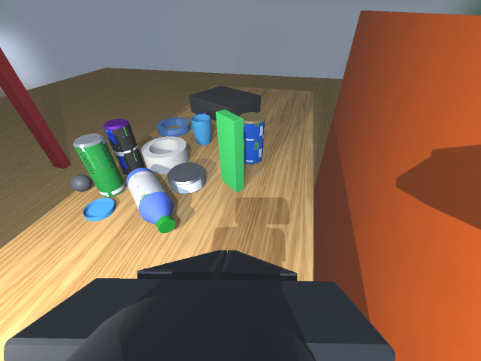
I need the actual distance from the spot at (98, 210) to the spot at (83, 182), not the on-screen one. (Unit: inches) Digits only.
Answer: 3.3
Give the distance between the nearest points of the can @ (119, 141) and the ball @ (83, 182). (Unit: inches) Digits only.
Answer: 2.7
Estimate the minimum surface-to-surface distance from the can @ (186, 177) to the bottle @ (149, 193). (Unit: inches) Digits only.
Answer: 0.7
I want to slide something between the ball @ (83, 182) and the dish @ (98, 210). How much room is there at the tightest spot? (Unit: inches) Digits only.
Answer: 2.0
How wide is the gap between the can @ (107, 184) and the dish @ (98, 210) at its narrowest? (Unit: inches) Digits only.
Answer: 0.3
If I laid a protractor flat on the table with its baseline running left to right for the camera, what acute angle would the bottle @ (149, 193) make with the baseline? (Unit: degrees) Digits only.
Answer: 55
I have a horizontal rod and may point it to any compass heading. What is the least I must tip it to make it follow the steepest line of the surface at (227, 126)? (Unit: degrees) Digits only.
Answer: 90
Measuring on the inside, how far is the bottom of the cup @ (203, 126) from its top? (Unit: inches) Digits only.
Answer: 3.0
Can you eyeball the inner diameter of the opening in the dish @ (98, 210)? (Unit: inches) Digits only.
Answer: 2.2
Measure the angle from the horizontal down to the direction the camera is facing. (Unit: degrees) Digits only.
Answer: 39
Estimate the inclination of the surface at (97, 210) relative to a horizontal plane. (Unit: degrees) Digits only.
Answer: 1
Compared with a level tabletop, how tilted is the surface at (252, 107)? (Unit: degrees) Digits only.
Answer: 90
